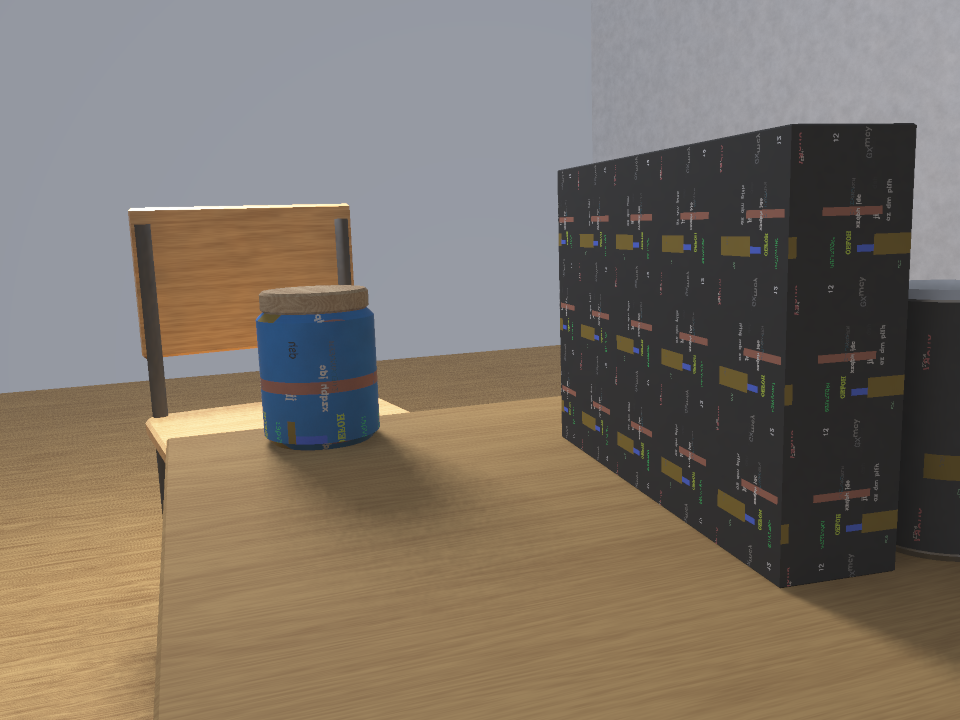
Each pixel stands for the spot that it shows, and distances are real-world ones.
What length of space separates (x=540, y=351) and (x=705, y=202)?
15.848 ft

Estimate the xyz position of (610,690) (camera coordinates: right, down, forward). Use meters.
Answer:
(0.044, 0.111, 0.284)

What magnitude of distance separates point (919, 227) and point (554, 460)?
376.7cm

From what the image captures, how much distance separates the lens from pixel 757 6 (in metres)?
4.410

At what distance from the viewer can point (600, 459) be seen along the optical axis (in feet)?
1.787

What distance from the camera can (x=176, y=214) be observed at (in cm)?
156.8

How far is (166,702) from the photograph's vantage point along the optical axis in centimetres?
28.6

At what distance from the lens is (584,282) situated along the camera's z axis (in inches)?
21.65

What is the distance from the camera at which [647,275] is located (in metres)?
0.458

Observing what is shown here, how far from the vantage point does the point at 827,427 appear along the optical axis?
35.0 centimetres

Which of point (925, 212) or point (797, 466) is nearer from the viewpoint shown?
point (797, 466)

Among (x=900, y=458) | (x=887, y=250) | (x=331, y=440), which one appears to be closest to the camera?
(x=887, y=250)

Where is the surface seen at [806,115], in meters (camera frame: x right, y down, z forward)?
(1.631, -1.221, 4.211)

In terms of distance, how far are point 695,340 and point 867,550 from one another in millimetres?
121

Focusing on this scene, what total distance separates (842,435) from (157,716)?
0.282 meters

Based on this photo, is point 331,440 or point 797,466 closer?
point 797,466

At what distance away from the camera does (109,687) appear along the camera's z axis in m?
1.517
